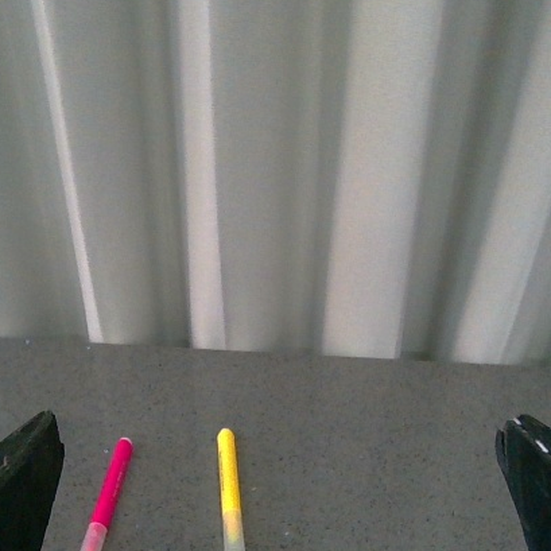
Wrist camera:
The side of the gripper that the pink pen at column 105, row 504 is on is the left.
To point straight at the pink pen at column 105, row 504, the robot's hand shifts in its camera picture down.
The along-axis distance from the fingertips to the pink pen at column 105, row 504 works out to 221 millimeters.
